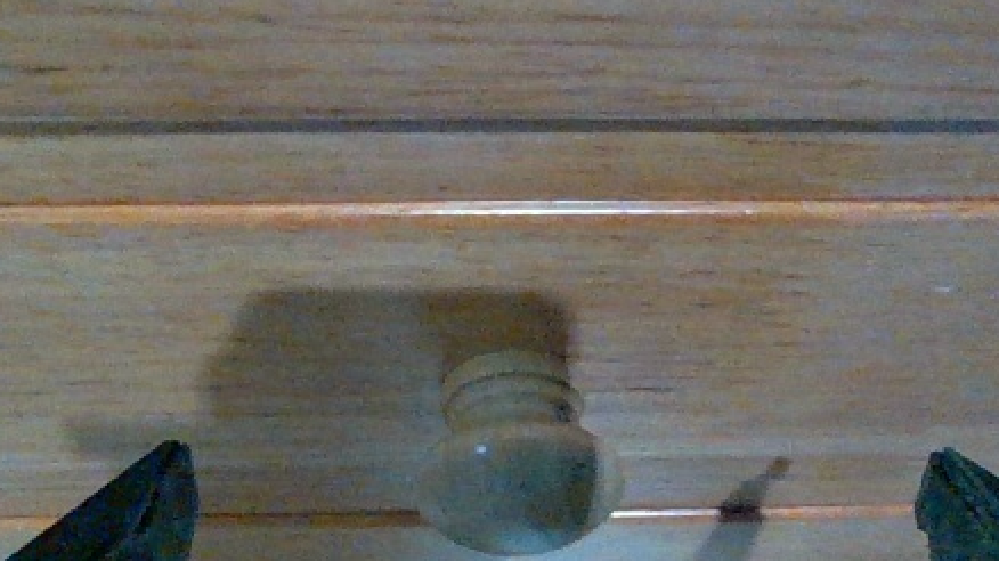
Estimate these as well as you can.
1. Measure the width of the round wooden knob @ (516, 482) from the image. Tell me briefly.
The round wooden knob @ (516, 482) is roughly 2.1 cm across.
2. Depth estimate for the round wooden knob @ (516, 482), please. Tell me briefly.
The z-distance from the camera to the round wooden knob @ (516, 482) is 10.2 cm.
